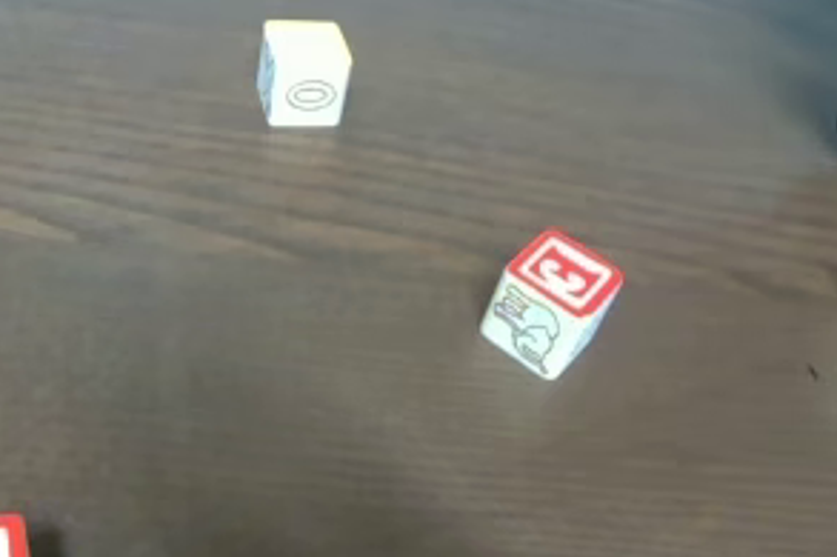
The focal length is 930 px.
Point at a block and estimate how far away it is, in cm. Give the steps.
Pixel: (561, 281)
Edges: (514, 355), (587, 245)
Size in pixels = sqrt((587 - 514)^2 + (355 - 245)^2) = 132 px
Physical size ≈ 4.2 cm
Depth = focal length * physical size / size in pixels = 930 * 4.2 / 132 = 29.6 cm
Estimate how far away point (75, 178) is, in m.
0.333
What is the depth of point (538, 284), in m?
0.288
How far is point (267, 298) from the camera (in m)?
0.307
